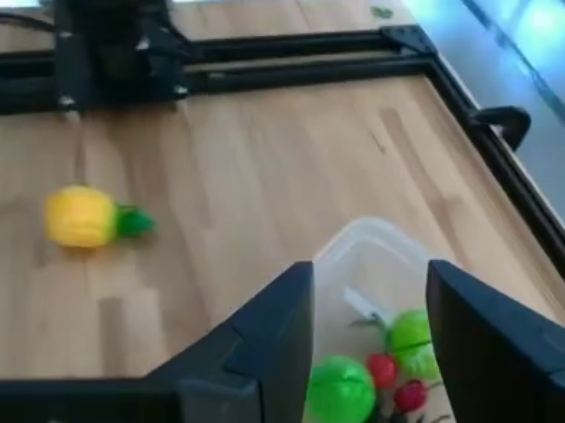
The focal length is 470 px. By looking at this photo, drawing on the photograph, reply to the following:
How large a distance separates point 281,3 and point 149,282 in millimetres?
445

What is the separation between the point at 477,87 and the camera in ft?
6.730

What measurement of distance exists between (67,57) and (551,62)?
2421 mm

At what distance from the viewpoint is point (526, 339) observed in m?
0.065

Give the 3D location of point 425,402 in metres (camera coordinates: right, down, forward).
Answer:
(0.108, 0.144, 0.347)

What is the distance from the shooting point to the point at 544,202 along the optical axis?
0.467 meters

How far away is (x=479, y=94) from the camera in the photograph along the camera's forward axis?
79.58 inches

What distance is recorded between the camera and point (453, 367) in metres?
0.086

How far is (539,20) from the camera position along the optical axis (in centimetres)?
245.1

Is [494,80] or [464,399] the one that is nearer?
[464,399]

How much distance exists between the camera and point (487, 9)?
8.109 feet

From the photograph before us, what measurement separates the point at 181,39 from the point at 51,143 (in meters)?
0.173

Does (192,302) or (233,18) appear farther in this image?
(233,18)

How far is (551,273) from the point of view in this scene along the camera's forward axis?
432 millimetres

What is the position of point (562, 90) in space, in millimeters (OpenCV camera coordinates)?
(1335, -578, 2081)

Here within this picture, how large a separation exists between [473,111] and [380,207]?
187 millimetres

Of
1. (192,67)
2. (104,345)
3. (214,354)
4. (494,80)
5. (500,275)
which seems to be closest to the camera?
(214,354)

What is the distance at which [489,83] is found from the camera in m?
2.084

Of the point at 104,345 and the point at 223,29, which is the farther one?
the point at 223,29

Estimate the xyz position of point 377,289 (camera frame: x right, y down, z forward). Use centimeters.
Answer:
(8.4, 6.8, 40.6)

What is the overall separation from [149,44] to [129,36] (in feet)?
0.070

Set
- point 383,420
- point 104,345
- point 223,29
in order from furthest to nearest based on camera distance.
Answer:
point 223,29 > point 104,345 > point 383,420

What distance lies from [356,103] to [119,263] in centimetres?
31.7
